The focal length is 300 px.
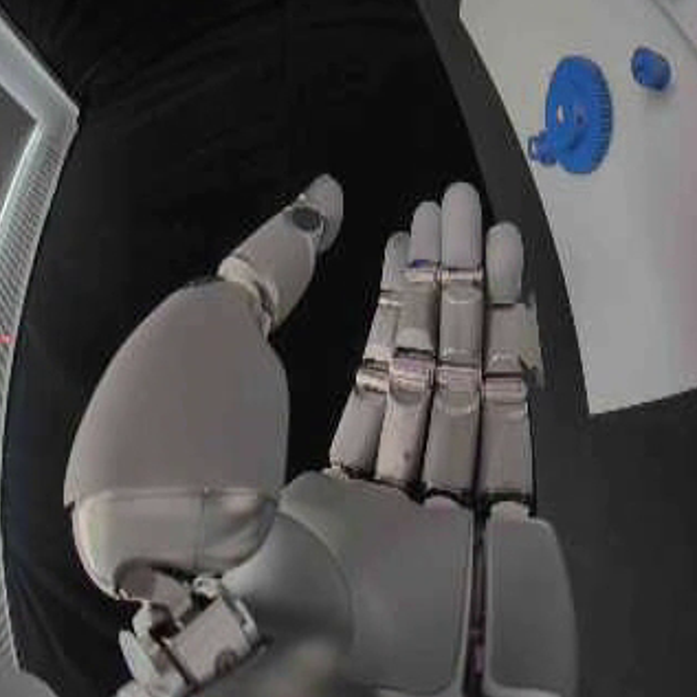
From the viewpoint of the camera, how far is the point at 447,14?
0.316 metres

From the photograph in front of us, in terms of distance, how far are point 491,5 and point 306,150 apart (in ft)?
1.801

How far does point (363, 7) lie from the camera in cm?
68.5

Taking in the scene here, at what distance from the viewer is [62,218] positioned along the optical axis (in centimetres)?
85.8

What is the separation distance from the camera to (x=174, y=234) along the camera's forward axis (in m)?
0.708

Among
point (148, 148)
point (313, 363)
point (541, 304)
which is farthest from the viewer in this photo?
point (148, 148)

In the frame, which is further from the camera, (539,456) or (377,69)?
(377,69)

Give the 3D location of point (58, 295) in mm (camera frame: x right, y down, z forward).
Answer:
(-1086, -125, 778)

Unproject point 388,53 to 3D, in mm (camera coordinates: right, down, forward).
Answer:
(125, -630, 646)

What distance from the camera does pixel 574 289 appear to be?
0.631 ft

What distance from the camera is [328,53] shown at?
689 mm

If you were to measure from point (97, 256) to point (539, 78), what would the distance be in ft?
3.818

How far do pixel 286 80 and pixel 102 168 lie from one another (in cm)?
83.8

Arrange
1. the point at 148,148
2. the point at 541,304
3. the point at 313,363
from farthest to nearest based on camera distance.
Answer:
the point at 148,148
the point at 313,363
the point at 541,304

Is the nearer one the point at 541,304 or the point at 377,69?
the point at 541,304

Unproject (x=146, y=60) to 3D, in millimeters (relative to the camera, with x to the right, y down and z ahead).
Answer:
(-902, -1032, 882)

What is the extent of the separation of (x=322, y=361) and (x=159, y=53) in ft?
4.375

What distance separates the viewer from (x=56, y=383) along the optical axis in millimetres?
713

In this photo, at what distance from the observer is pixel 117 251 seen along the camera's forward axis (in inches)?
29.24

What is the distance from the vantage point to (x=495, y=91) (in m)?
0.264

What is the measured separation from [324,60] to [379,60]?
0.164 m

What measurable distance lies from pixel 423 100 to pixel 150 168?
867mm

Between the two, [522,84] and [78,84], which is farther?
[78,84]
